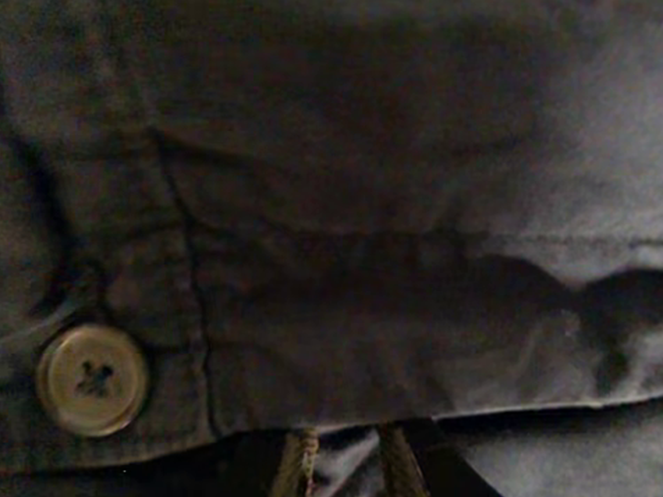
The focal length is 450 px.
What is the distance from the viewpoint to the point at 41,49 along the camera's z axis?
7.2 cm

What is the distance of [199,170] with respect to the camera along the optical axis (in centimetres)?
7.9

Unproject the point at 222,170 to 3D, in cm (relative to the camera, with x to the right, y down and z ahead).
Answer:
(-1.9, -1.4, 7.9)

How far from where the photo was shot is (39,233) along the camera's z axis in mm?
77

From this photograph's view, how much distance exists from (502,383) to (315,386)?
0.122 feet

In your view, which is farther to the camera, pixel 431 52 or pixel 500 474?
pixel 500 474

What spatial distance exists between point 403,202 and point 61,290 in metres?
0.062

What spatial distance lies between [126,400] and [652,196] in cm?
10.8

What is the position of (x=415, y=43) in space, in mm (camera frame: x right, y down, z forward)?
(14, -35, 76)

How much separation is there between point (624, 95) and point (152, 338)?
0.317 ft

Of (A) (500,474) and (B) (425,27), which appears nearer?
(B) (425,27)

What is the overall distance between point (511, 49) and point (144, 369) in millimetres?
86

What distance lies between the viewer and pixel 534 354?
90 millimetres

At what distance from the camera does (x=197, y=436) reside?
0.084 m

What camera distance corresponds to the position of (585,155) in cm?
8.4

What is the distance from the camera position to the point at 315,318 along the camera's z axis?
3.32 inches

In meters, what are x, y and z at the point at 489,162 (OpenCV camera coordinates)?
(0.030, -0.016, 0.083)

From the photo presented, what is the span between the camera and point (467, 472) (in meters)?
0.062

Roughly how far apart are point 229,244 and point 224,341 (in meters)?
0.018

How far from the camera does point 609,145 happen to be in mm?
84
